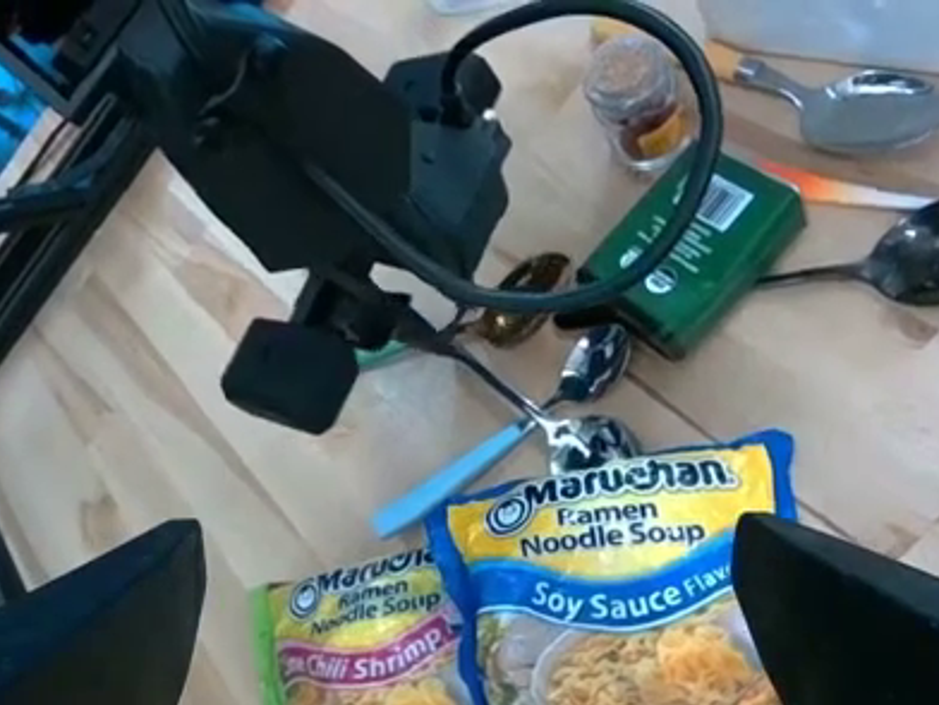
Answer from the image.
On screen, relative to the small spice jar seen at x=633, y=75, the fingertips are lower.
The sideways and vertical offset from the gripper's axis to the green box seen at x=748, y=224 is 12.8cm right and 2.1cm up.
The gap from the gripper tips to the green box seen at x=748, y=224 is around 26.9cm.
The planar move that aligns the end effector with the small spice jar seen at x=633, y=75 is 8.6cm right and 8.0cm up.
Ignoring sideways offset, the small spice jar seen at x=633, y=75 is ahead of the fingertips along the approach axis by 27.9cm.
